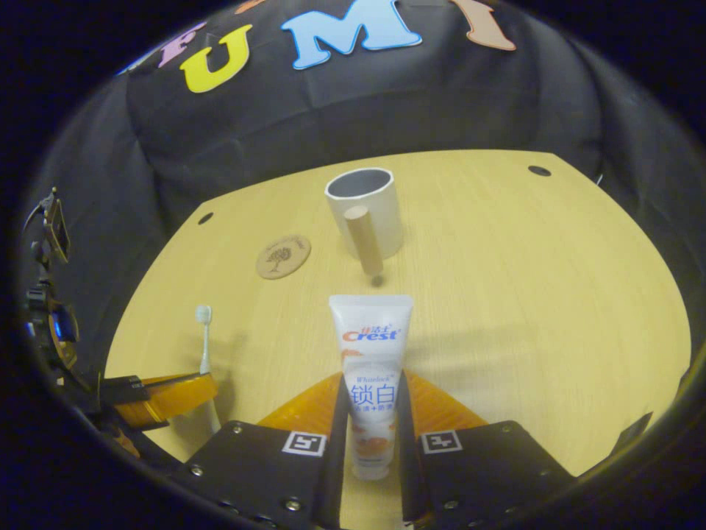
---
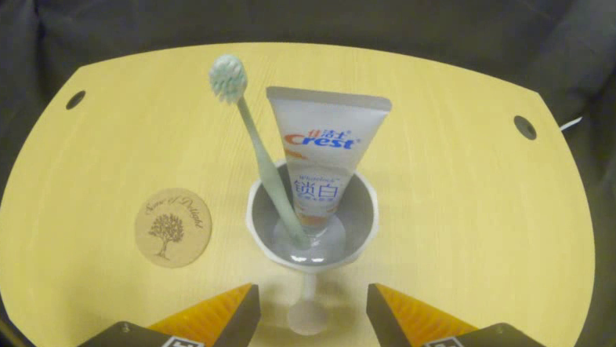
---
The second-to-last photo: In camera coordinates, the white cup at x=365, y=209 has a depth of 19.4 centimeters.
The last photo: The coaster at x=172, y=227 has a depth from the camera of 22.2 centimeters.
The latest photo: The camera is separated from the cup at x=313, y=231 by 19.8 centimeters.
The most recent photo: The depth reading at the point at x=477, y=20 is 30.3 centimeters.
